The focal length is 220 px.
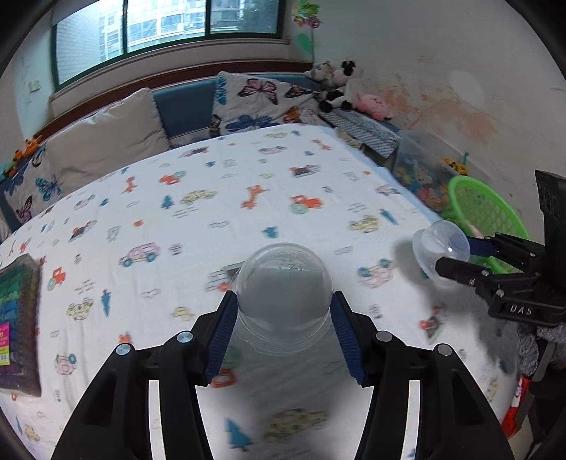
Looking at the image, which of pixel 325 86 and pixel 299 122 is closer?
pixel 299 122

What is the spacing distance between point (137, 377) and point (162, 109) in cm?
113.8

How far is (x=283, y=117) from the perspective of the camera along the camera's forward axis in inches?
38.75

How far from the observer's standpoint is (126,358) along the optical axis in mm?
56

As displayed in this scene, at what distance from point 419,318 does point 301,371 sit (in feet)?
0.438

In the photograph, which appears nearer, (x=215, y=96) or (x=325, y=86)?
(x=215, y=96)

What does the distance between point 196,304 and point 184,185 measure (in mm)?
193

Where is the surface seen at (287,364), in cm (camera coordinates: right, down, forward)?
(0.4, 10.1, 15.7)

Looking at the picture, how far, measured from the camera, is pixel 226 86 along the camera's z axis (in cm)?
84.1

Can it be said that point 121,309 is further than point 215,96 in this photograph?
No

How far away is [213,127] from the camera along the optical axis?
3.075 ft

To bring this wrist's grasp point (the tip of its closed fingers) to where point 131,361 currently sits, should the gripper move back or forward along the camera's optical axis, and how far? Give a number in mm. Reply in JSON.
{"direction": "back", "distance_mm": 75}

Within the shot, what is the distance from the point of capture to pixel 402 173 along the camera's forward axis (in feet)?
2.705

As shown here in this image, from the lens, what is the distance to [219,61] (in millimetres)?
1192

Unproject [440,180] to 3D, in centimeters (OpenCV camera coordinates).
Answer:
(61.2, -23.2, 65.9)

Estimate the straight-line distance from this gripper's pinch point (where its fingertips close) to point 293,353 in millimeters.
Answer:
67

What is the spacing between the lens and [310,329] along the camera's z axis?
126 millimetres

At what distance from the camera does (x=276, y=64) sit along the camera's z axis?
1.143 meters

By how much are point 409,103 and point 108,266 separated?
4.393 feet

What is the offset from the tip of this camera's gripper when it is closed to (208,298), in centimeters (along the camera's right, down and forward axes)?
(-6.9, 1.9, 5.9)

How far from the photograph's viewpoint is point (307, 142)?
42.0cm

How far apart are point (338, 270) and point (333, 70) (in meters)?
1.350

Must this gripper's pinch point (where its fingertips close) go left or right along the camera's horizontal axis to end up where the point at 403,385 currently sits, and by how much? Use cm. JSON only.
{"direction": "right", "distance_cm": 3.8}

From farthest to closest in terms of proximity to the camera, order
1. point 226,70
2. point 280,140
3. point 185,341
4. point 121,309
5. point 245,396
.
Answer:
point 226,70
point 280,140
point 121,309
point 245,396
point 185,341

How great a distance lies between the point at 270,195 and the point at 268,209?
0.096 feet

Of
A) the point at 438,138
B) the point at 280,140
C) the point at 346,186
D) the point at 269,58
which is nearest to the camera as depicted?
the point at 346,186

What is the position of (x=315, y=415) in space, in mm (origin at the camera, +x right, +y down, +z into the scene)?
(26, 136, 129)
